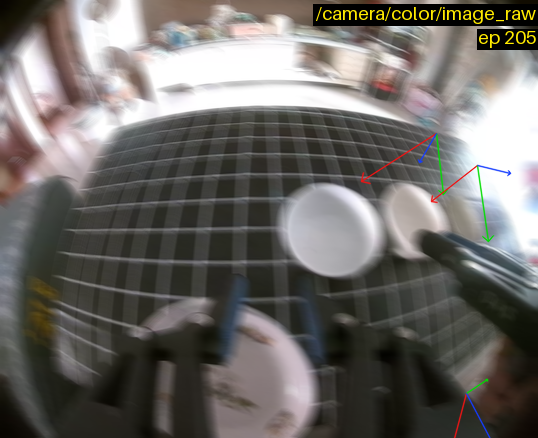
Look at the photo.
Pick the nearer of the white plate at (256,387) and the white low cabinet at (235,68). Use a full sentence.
Measured from the camera, the closer of the white plate at (256,387) and the white low cabinet at (235,68) is the white plate.
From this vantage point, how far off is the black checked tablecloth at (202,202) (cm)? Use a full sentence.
The depth of the black checked tablecloth at (202,202) is 28.9 cm.
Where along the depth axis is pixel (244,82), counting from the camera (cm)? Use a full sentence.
The image puts pixel (244,82) at a depth of 130.7 cm.
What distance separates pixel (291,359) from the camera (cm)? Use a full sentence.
Pixel (291,359) lies at roughly 17.1 cm from the camera.
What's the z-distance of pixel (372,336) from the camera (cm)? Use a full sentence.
In camera coordinates, pixel (372,336) has a depth of 6.7 cm.
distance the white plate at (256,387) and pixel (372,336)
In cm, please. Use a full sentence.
The real-world distance between the white plate at (256,387) and pixel (372,336) is approximately 17.4 cm.
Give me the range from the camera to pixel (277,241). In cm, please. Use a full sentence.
The z-distance from the camera to pixel (277,241) is 26.5 cm.
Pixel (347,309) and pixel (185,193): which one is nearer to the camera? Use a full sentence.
For pixel (347,309) versus pixel (185,193), closer to the camera is pixel (347,309).
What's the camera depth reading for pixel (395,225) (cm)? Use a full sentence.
From the viewpoint of this photo, pixel (395,225) is 26.3 cm away.
